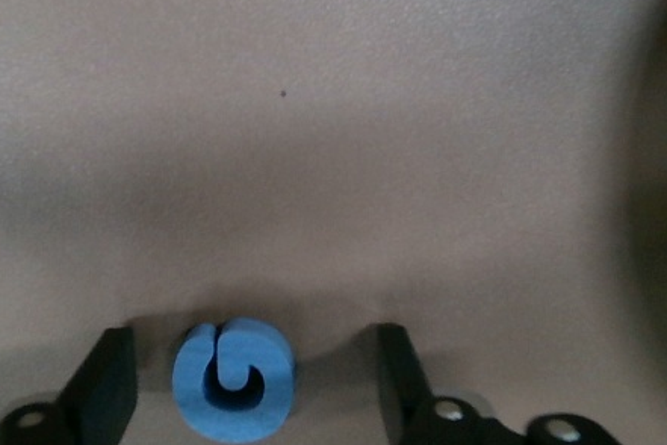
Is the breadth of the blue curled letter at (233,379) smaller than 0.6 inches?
Nope
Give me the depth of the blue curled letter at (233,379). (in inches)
5.9
